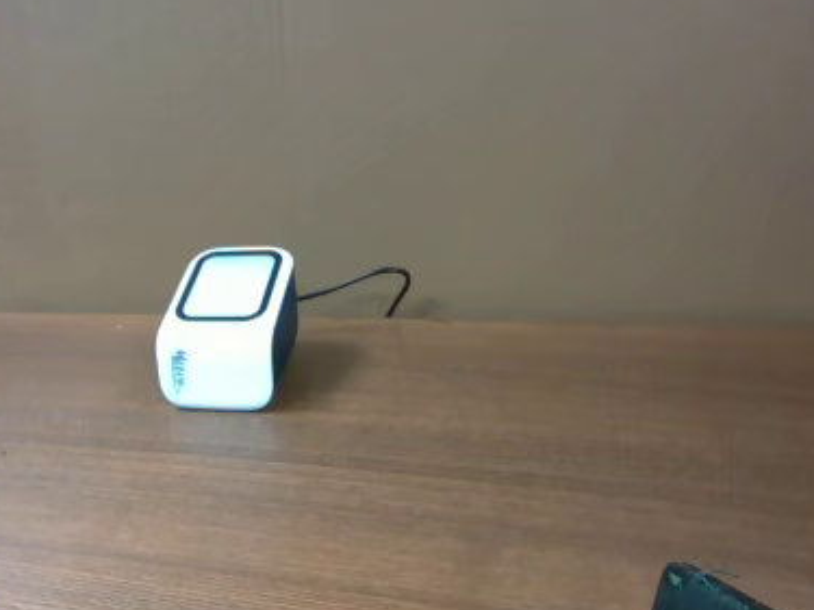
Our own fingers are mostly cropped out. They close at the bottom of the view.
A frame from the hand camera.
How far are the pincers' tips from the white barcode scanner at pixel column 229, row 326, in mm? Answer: 420 millimeters
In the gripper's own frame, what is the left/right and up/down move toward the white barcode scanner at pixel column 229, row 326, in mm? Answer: 63 millimeters left, 133 millimeters down
